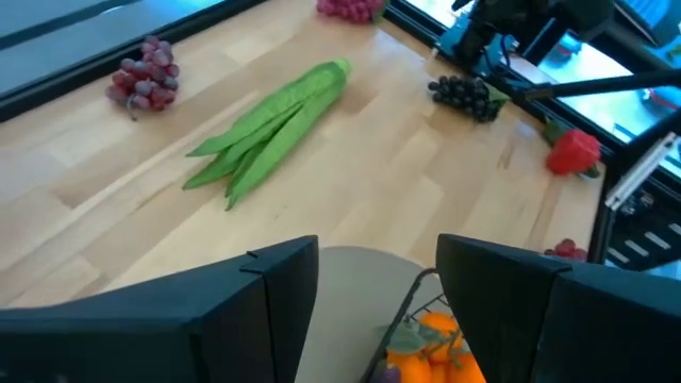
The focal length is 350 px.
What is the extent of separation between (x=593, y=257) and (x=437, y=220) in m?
0.276

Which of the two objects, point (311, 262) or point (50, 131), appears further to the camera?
point (50, 131)

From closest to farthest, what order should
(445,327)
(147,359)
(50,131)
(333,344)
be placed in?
(147,359), (445,327), (333,344), (50,131)

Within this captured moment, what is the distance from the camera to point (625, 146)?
2.260 ft

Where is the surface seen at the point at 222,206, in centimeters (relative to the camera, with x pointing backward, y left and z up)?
(-42.3, 14.8, -1.4)

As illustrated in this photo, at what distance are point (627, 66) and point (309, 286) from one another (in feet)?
3.848

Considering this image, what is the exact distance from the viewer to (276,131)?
0.462 m

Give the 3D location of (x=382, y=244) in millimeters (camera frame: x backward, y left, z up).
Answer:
(-458, -52, -65)

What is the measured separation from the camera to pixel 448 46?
0.692 meters

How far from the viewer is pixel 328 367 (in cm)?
36.2

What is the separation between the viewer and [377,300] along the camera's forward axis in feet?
1.361

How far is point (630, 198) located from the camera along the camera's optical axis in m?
0.717

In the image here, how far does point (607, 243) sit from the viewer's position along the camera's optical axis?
1.884 feet

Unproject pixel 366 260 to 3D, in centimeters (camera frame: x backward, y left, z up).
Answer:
(-43.9, -2.9, -8.2)

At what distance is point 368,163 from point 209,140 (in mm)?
231

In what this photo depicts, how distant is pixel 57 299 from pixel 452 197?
500 millimetres

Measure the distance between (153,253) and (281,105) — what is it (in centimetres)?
23.5

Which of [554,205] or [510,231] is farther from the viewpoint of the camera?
[554,205]

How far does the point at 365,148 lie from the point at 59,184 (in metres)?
0.390

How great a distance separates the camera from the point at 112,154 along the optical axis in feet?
1.371

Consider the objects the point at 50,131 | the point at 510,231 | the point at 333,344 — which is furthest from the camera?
the point at 510,231

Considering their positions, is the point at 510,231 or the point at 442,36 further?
the point at 442,36

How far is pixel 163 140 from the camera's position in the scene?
447 millimetres
